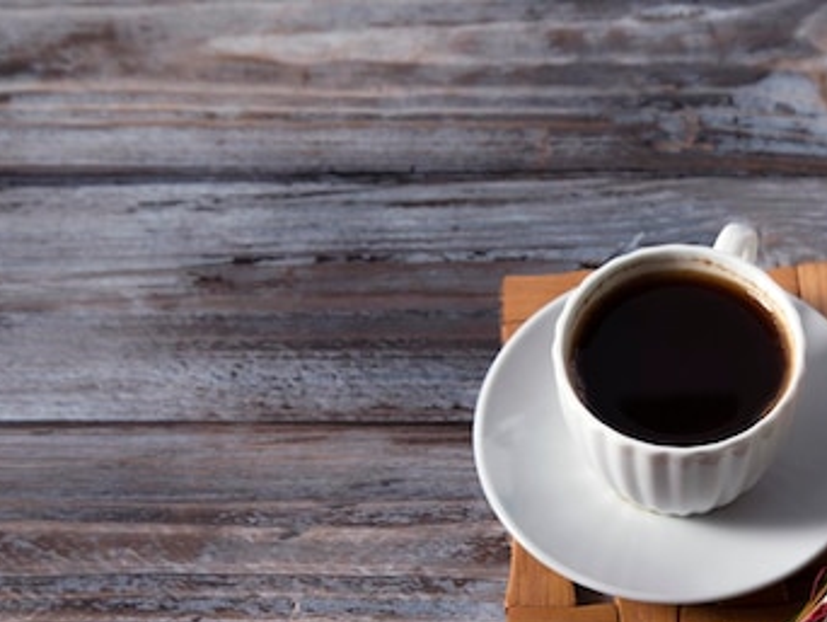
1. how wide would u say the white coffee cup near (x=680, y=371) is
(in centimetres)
about 8.6 cm
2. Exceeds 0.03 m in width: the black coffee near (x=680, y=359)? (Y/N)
Y
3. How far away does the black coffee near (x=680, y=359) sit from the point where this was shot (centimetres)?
about 72.8 cm
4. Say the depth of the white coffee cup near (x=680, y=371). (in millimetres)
about 728 mm
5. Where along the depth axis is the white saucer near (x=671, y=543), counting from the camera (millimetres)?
about 732 mm
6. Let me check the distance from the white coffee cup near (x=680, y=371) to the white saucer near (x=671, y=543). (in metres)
about 0.060 m
